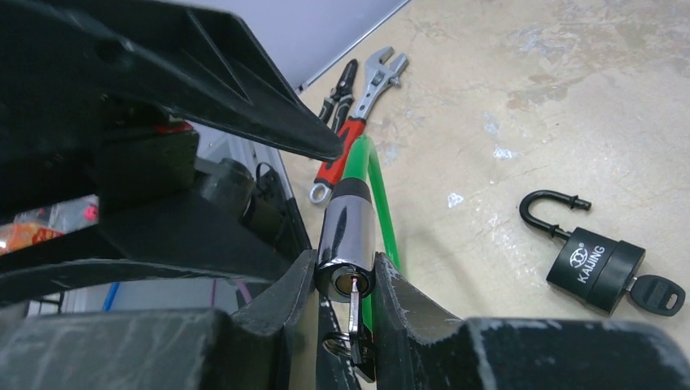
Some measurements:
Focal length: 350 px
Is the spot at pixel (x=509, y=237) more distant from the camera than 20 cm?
yep
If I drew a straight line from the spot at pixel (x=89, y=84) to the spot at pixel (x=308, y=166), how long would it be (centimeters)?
approx. 41 cm
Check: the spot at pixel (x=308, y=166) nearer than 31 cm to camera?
nope
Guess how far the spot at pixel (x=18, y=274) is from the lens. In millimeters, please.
approx. 133 mm
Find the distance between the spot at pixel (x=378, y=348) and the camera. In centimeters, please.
approx. 11 cm
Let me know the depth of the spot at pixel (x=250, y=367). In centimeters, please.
approx. 5 cm
